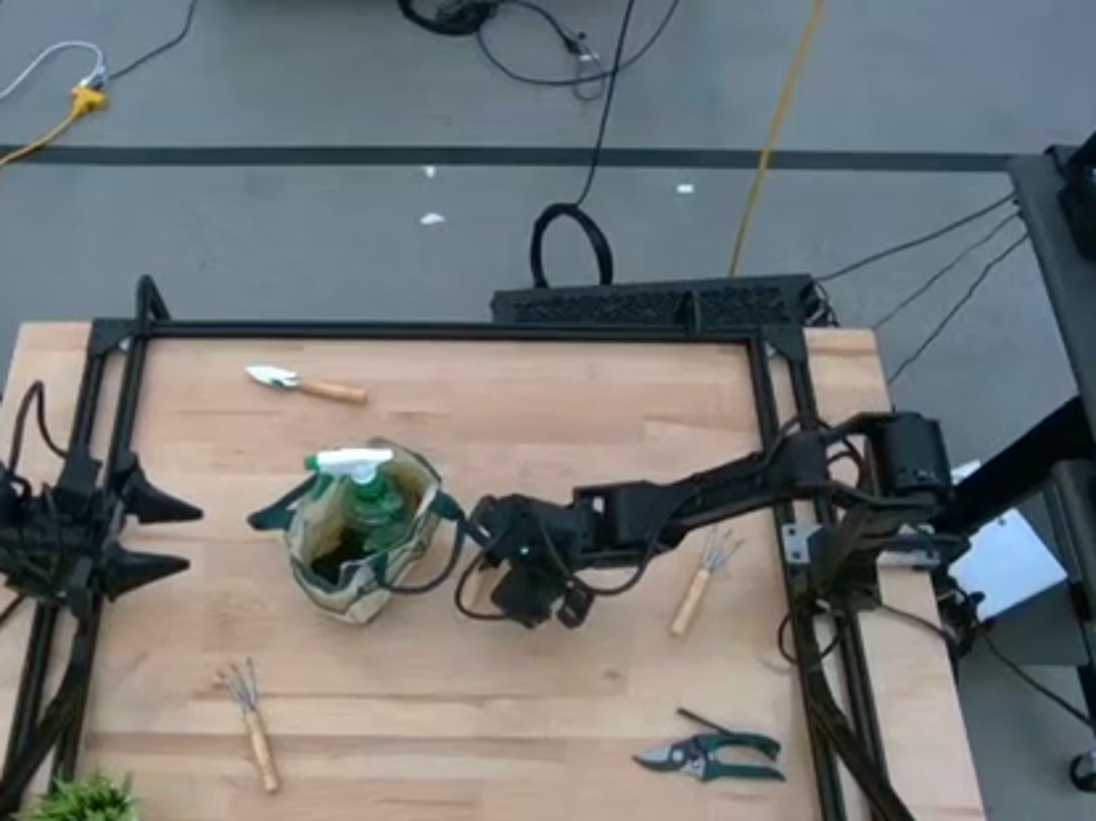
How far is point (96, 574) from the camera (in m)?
0.752
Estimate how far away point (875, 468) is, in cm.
70.0
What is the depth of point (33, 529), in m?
0.783
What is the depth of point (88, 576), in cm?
74.5
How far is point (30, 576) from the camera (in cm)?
90.1
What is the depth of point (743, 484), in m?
0.729
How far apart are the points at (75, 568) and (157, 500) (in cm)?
11.7
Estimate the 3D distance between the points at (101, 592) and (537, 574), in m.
0.443
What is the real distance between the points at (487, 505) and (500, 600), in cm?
11.0
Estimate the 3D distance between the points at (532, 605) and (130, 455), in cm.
44.9
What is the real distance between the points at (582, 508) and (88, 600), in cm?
47.4
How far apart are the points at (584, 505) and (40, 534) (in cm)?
52.5
